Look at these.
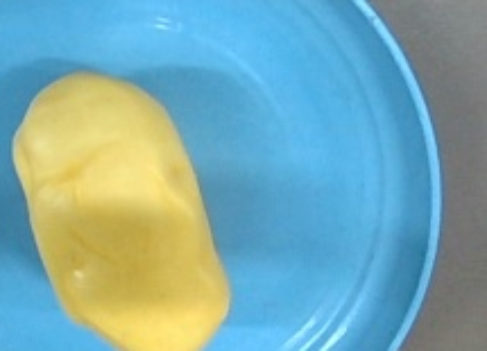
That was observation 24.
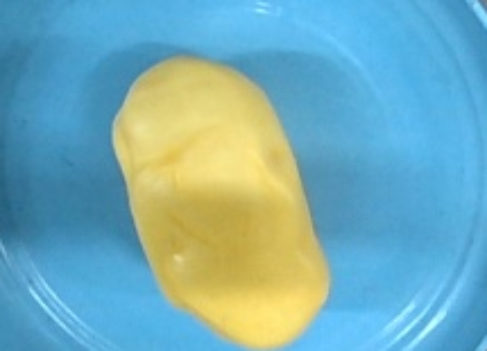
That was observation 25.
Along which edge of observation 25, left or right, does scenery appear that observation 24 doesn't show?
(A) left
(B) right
A
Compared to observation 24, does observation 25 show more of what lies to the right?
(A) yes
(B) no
B
